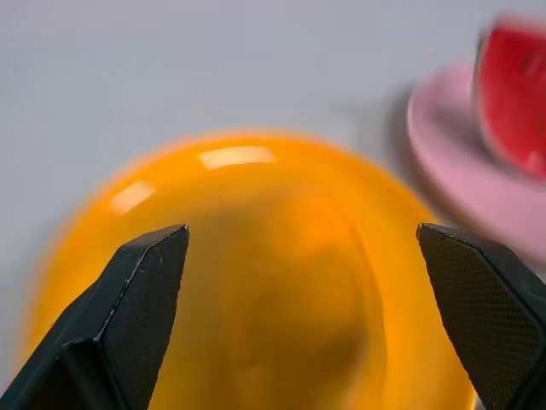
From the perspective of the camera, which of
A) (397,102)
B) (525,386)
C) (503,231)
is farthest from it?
(397,102)

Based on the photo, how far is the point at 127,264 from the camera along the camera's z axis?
70 mm

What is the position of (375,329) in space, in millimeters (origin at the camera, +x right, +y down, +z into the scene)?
(45, 54, 147)

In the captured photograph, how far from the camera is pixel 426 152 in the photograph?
213mm

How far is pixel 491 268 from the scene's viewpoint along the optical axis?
0.068 metres

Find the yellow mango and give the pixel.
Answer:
[281, 291]

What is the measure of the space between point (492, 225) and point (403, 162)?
0.065 meters

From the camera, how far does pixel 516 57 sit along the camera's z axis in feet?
0.646

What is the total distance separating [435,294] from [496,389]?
0.029 m

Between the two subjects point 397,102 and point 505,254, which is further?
point 397,102

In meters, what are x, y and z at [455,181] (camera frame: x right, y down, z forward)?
(0.109, -0.015, 0.201)

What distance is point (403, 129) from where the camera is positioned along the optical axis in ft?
0.787

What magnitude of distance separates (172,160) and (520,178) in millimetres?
220

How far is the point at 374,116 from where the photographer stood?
0.810 feet

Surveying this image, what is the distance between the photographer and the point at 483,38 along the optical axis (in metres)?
0.203

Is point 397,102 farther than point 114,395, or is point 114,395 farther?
point 397,102

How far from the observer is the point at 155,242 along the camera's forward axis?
0.265 ft

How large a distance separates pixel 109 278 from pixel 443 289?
0.081m
